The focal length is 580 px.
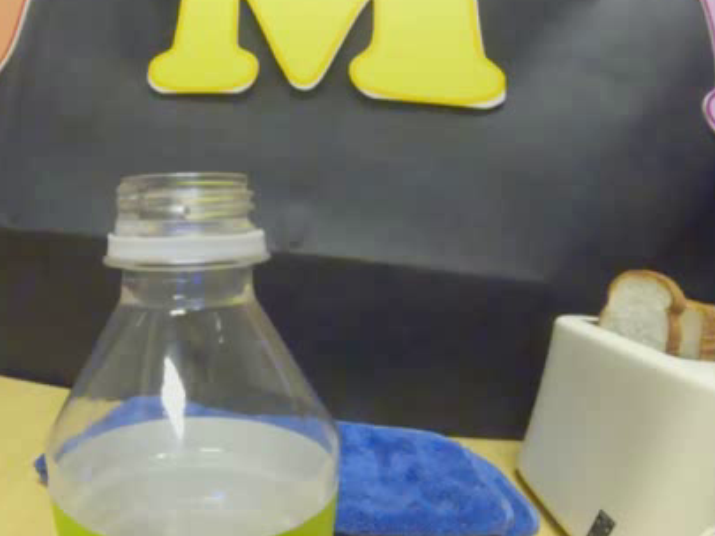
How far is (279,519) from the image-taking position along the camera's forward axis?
0.094 metres

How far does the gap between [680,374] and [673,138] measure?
1.051ft

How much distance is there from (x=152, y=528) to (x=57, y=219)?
55.7cm

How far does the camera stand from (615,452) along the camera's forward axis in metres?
0.336

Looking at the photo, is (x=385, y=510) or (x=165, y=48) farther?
(x=165, y=48)

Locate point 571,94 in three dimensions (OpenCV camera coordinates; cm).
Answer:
(22.0, -19.2, 51.2)

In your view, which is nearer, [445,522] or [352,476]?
[445,522]

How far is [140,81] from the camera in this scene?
0.548 metres

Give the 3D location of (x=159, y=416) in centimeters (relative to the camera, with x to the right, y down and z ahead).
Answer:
(-3.4, 3.0, 9.3)

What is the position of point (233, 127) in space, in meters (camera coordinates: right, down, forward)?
(-0.116, -0.159, 0.537)

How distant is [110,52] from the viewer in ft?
1.812

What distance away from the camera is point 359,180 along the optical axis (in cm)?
52.8

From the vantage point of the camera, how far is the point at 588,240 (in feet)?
1.675

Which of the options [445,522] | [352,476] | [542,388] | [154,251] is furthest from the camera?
[542,388]

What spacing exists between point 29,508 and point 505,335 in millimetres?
431

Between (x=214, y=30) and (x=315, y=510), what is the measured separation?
56.9 cm

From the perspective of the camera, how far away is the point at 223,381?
0.329 ft

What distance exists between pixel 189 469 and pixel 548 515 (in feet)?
1.310

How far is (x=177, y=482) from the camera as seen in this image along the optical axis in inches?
3.49

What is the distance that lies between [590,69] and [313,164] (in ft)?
1.010

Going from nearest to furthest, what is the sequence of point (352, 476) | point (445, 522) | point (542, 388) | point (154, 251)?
point (154, 251) < point (445, 522) < point (352, 476) < point (542, 388)

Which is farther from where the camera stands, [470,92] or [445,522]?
[470,92]

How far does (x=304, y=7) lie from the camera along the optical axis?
20.99 inches
